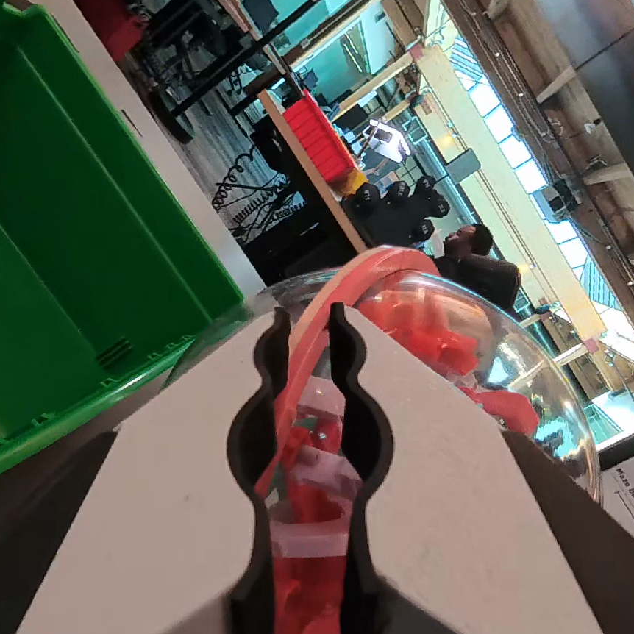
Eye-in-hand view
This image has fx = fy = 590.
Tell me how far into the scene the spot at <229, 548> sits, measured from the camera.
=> 7.2 centimeters
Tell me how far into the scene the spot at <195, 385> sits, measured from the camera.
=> 10.5 centimeters
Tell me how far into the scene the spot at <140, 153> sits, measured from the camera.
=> 36.5 centimeters
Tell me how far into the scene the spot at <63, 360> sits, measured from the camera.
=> 34.5 centimeters
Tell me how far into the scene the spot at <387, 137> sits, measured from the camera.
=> 371.4 centimeters
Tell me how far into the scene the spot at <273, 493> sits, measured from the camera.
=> 14.1 centimeters
